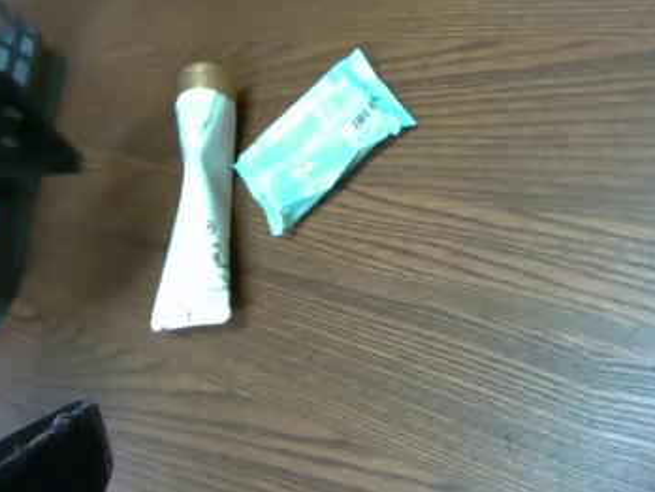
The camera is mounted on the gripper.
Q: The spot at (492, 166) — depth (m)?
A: 0.383 meters
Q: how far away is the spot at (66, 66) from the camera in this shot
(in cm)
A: 73.0 centimeters
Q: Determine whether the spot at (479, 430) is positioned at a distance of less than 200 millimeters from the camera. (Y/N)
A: N
